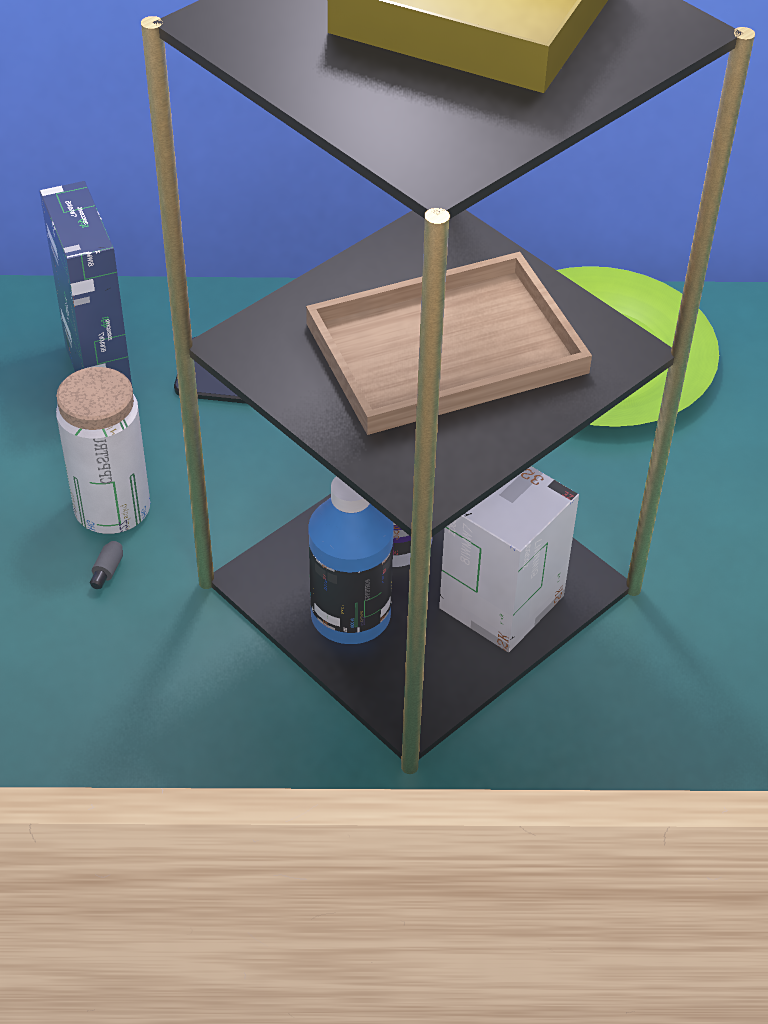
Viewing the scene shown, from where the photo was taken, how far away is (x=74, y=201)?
1453mm

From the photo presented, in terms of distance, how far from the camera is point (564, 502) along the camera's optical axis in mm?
1302

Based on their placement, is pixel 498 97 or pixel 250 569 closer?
pixel 498 97

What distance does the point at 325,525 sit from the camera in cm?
129.0

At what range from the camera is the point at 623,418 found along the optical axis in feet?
5.013

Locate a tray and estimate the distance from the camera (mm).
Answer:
[479, 342], 1216 mm

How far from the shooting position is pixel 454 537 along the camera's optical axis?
131.6cm

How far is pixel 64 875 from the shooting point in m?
0.846

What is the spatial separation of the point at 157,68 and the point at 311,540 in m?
0.402

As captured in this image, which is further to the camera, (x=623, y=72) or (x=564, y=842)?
(x=623, y=72)

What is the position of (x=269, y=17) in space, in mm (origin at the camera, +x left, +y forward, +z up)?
(68, 1024, 296)

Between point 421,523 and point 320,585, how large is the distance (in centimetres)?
26.3

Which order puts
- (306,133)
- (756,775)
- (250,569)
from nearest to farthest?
(306,133) → (756,775) → (250,569)

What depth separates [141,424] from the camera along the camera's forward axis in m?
1.535

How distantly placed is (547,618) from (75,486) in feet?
1.319

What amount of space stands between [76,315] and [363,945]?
2.364 feet

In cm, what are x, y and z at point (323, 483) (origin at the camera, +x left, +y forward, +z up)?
(5.3, 149.1, 2.5)

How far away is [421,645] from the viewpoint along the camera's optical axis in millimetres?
1177
